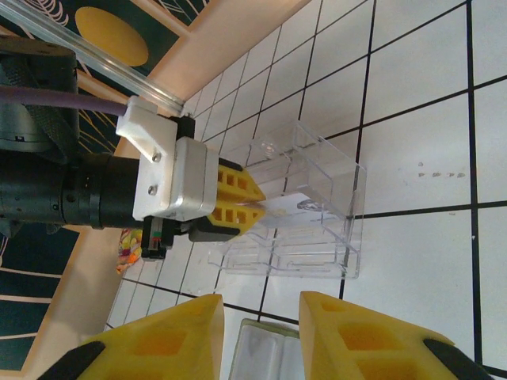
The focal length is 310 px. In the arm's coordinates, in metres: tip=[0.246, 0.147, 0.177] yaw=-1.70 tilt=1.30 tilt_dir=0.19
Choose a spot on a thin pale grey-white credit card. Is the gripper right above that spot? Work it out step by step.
Thin pale grey-white credit card: pixel (284, 205)
Where the gripper would land: (477, 374)
Gap right in the picture ≈ -0.076 m
Gap up in the picture ≈ 0.133 m
Picture right, in the arm's axes = (cos(yaw), sin(yaw)) = (cos(-1.70), sin(-1.70)) = (-0.129, -0.992)
Picture up, in the arm's axes = (-sin(yaw), cos(yaw)) = (0.992, -0.129)
Move = gap right * picture right + gap up * picture up = -0.076 * (-0.129, -0.992) + 0.133 * (0.992, -0.129) = (0.142, 0.058) m
Goal = tip + move = (0.246, 0.147) + (0.142, 0.058) = (0.388, 0.205) m
Length of the move = sqrt(0.142^2 + 0.058^2) = 0.153 m
Lined up (within 0.02 m)? 0.153 >= 0.02, so no
